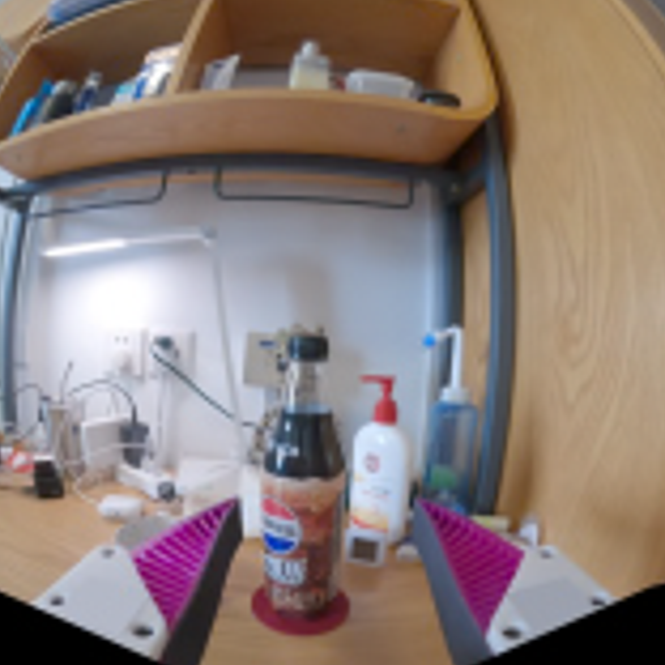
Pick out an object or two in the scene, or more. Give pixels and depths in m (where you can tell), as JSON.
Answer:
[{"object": "wooden shelf", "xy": [236, 53]}, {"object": "round red coaster", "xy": [300, 624], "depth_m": 0.243}, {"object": "white pump bottle", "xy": [381, 479], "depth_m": 0.395}, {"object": "dark cola bottle", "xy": [296, 505], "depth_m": 0.233}, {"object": "wooden panel", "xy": [633, 266], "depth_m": 0.239}]

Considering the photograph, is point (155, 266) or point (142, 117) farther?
point (155, 266)

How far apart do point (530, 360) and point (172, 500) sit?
51.4 centimetres

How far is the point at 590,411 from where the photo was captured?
29.9 centimetres

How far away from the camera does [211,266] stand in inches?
24.84

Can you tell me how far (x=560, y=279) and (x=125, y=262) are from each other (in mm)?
692

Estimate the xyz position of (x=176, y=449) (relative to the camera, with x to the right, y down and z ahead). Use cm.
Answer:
(-28.3, 21.1, 61.3)

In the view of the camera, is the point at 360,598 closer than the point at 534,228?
Yes

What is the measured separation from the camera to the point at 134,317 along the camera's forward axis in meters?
0.613

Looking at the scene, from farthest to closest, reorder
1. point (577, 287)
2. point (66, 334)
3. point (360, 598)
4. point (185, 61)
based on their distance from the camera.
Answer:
point (66, 334), point (185, 61), point (577, 287), point (360, 598)

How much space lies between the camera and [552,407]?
0.368 m

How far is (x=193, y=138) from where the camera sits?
459 millimetres

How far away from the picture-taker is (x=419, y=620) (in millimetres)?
248

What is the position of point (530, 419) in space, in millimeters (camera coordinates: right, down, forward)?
(251, 106, 412)

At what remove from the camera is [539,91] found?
1.088 feet

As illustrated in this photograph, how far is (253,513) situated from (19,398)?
0.625 meters

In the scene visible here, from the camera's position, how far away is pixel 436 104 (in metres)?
0.396

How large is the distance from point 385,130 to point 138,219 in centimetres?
47.2
